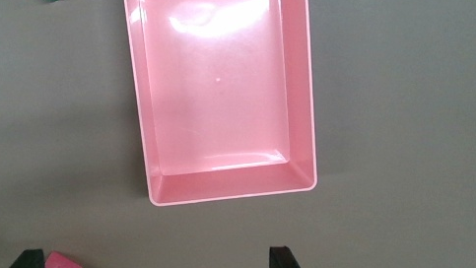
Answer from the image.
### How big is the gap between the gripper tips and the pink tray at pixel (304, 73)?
~429 mm.

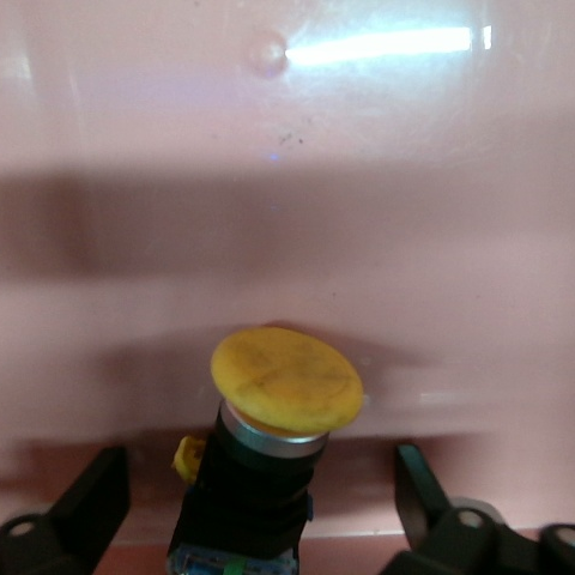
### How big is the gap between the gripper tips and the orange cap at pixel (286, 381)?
~59 mm.

